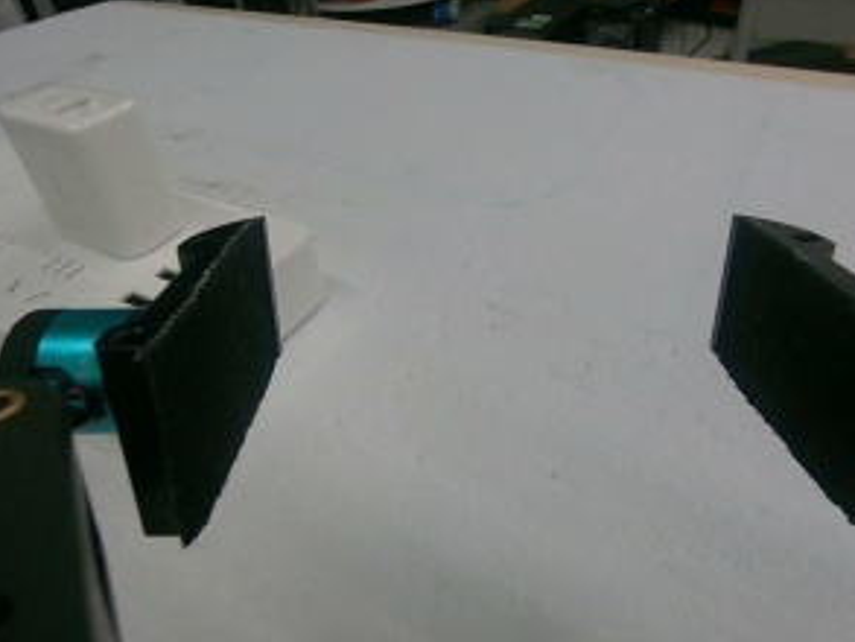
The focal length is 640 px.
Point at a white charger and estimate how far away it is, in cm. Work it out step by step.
Location: (74, 126)
Opposite edges: (56, 90), (138, 254)
Apparent size = √((138 − 56)² + (254 − 90)²) = 183 px
Real size ≈ 5.9 cm
Distance from the camera = focal length × real size ÷ apparent size = 640 × 5.9 ÷ 183 = 20.6 cm
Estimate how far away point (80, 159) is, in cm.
19.3
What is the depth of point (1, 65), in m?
0.512
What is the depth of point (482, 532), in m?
0.161
